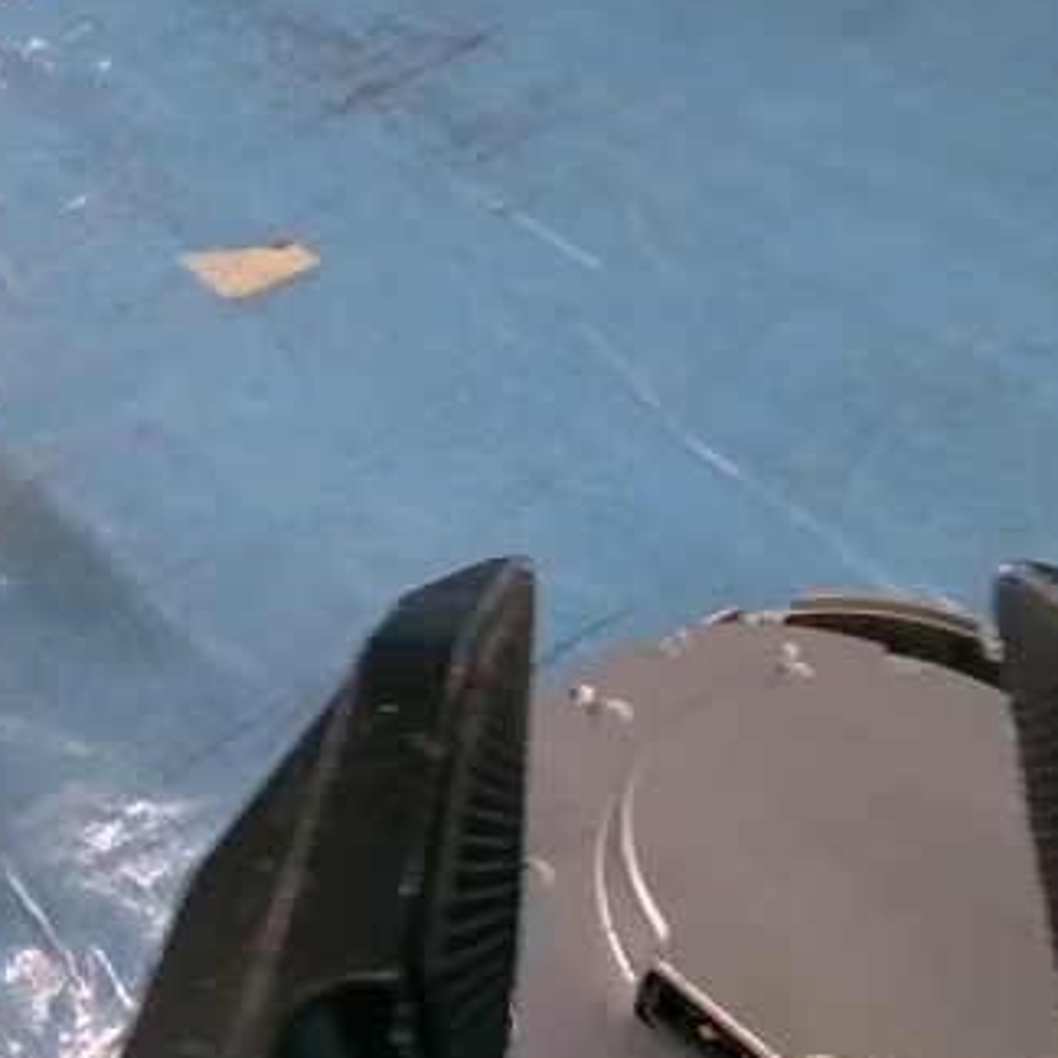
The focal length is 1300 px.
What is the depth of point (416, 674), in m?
0.080
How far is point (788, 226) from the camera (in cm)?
33.8
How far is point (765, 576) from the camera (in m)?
0.255
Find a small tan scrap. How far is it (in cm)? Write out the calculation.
Location: (249, 272)
Endpoints: (198, 277), (318, 265)
Span in pixels = √((318 − 198)² + (277 − 265)²) = 121 px
Real span ≈ 3.1 cm
Distance from the camera = focal length × real span ÷ span in pixels = 1300 × 3.1 ÷ 121 = 33.3 cm
